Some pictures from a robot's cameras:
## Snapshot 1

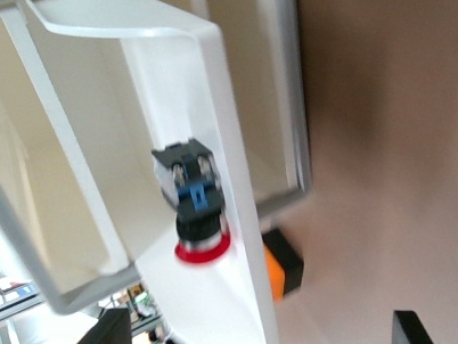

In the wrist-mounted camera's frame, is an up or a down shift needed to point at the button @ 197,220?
up
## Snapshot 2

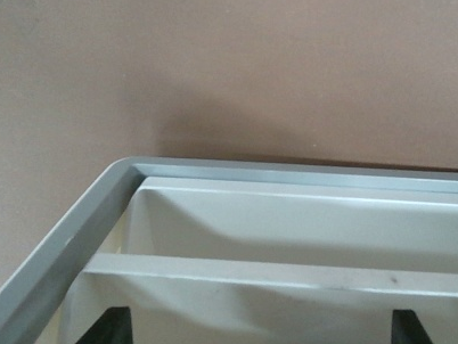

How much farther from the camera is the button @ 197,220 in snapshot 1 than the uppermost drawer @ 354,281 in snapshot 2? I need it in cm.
10.1
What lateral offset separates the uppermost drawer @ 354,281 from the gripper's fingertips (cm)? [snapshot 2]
3.6 to the right
